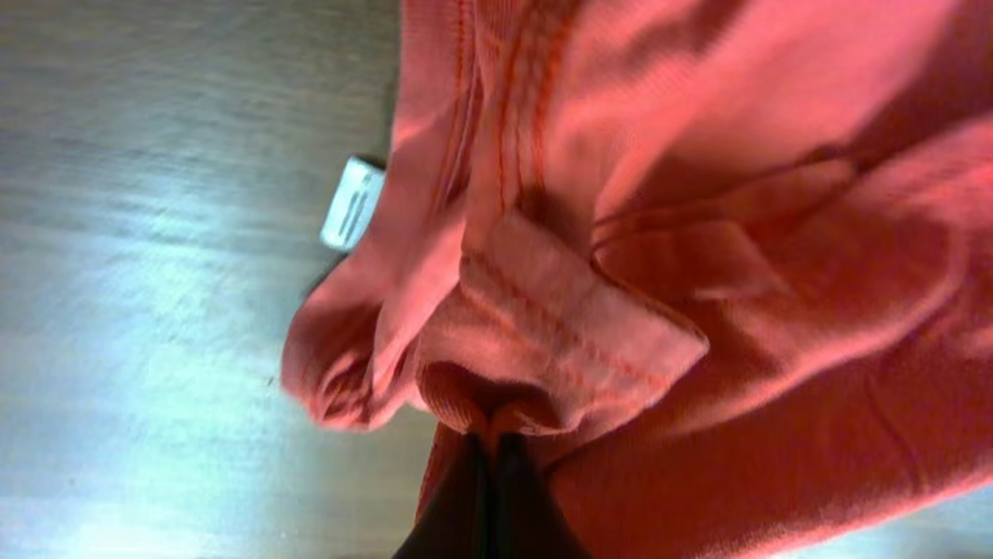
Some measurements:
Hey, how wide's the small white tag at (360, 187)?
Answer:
1.3 cm
